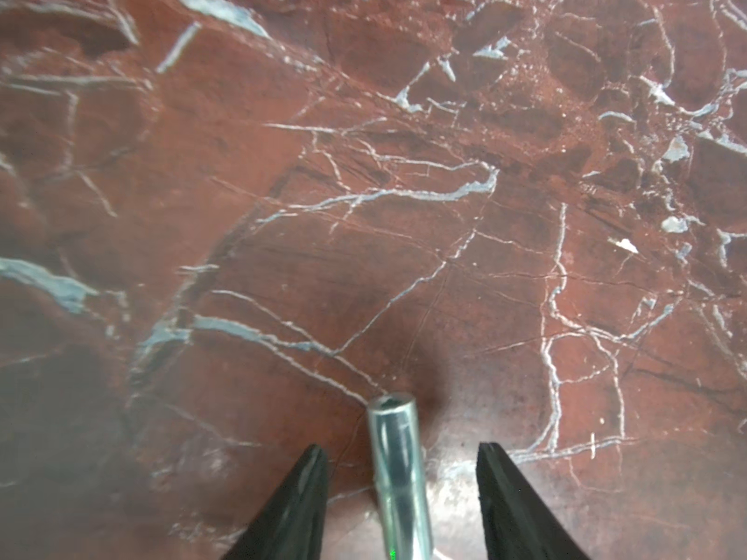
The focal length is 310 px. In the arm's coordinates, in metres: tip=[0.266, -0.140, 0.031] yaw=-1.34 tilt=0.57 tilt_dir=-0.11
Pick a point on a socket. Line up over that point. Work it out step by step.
Socket: pixel (399, 475)
Where the gripper would land: (398, 448)
Offset right in the picture ~ 0.000 m
Offset up in the picture ~ -0.008 m
Picture right, in the arm's axes = (cos(yaw), sin(yaw)) = (cos(-1.34), sin(-1.34)) = (0.229, -0.973)
Picture up, in the arm's axes = (-sin(yaw), cos(yaw)) = (0.973, 0.229)
Move = offset right * picture right + offset up * picture up = 0.000 * (0.229, -0.973) + (-0.008) * (0.973, 0.229) = (-0.008, -0.002) m
New position = tip + move = (0.266, -0.140) + (-0.008, -0.002) = (0.258, -0.142) m
Length of the move = sqrt((-0.008)**2 + (-0.002)**2) = 0.008 m
Lined up before moving (within 0.02 m)? 0.008 < 0.02, so yes
